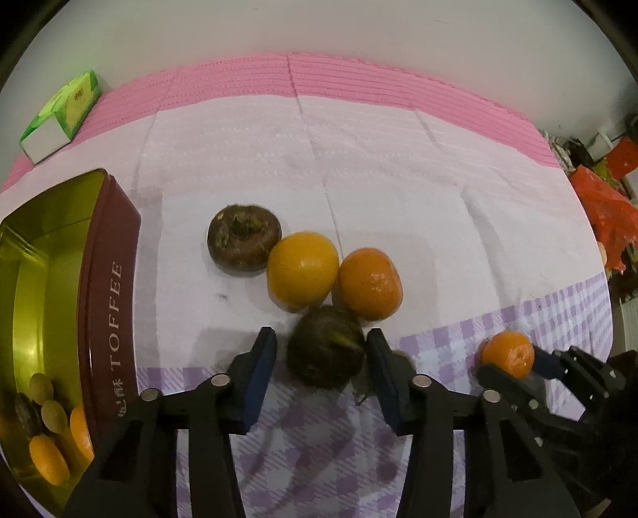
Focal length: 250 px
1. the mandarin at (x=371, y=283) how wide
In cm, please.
about 3.0 cm
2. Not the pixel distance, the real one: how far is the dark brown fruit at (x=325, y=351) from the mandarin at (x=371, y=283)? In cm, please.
about 3.8 cm
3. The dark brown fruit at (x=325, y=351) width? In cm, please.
about 3.6 cm
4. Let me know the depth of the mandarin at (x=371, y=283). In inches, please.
about 4.4 in
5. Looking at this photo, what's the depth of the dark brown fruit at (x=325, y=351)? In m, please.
about 0.103 m
